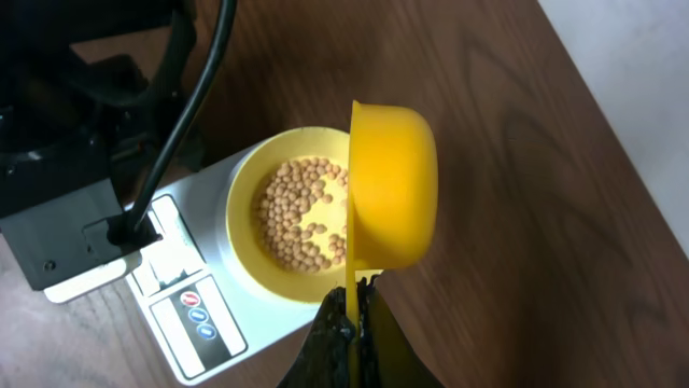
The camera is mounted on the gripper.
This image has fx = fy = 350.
> Is the spot at pixel (463,42) nearer to the point the photo was taken from than the spot at pixel (313,169)?
Nope
> Is the spot at pixel (31,306) further away from the camera than the spot at pixel (664,249)?
Nope
> Which of the two, the spot at pixel (503,157) or the spot at pixel (380,253), is further from the camera?
spot at pixel (503,157)
